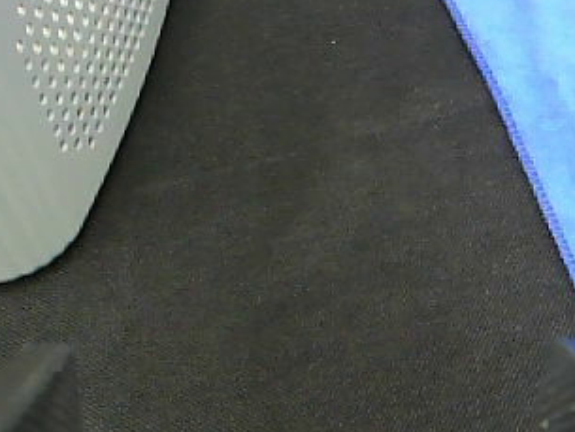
Which of the point at (344, 42) and the point at (34, 91) is at the greater distance from the camera?
a: the point at (34, 91)
b: the point at (344, 42)
b
The point at (219, 2) closer than the point at (402, 240)?
a: Yes
b: No
b
Camera-to-point at (385, 151) range?
a: 67.8 cm
b: 47.5 cm
b
camera to the point at (198, 257) distance pls
a: 243.0 cm
b: 138.6 cm
c: 79.1 cm
d: 45.1 cm
d
What is the distance between the camera and the point at (210, 414)?
a: 22.9 cm
b: 13.1 cm
c: 40.1 cm
c
Measure how far the point at (198, 257) and the point at (385, 151) are from each other.
a: 11.0 cm
b: 5.2 cm
a
